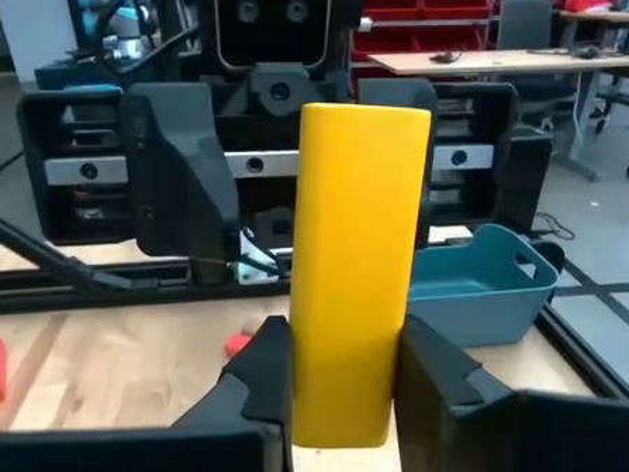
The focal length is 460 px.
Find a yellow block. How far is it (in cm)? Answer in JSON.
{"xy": [362, 141], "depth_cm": 8.9}
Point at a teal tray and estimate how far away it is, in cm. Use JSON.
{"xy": [479, 296], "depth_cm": 43.2}
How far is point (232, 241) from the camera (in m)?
0.097
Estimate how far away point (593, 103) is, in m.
3.174
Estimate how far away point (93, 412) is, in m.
0.421
